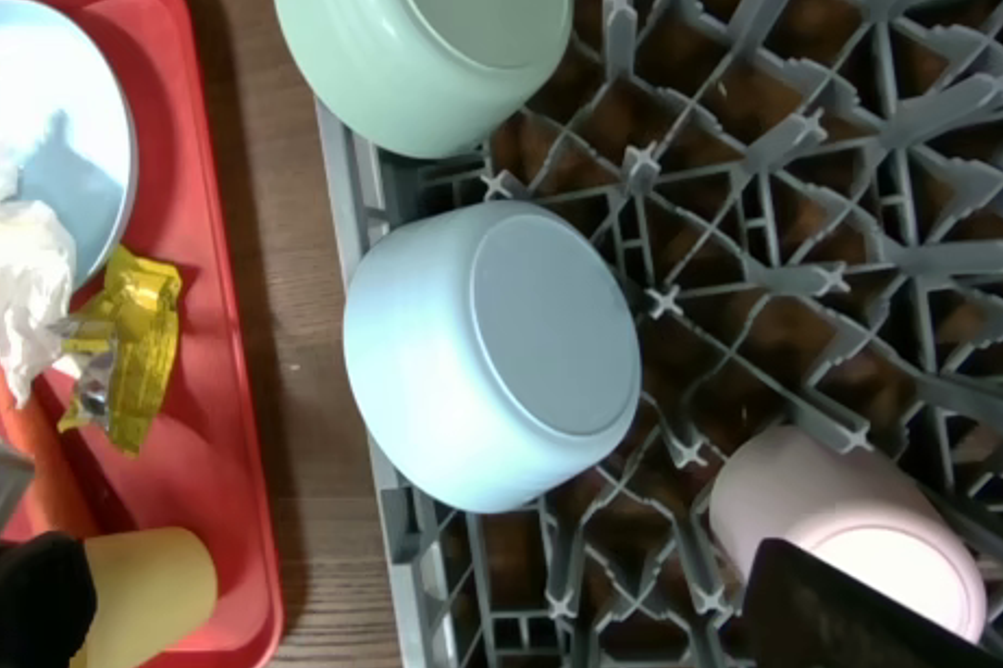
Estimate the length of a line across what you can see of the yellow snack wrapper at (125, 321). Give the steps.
Real size: about 9.1 cm
Opposite edges: (93, 420), (147, 259)
Apparent size = sqrt((147 - 93)^2 + (420 - 259)^2) = 170 px
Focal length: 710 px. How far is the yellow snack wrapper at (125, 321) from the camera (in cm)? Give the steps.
Distance = focal length * real size / apparent size = 710 * 9.1 / 170 = 38.0 cm
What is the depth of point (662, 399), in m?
0.326
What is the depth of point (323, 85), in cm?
25.1
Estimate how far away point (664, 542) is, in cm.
32.4
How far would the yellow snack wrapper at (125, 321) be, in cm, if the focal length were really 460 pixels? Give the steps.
Distance = focal length * real size / apparent size = 460 * 9.1 / 170 = 24.6 cm
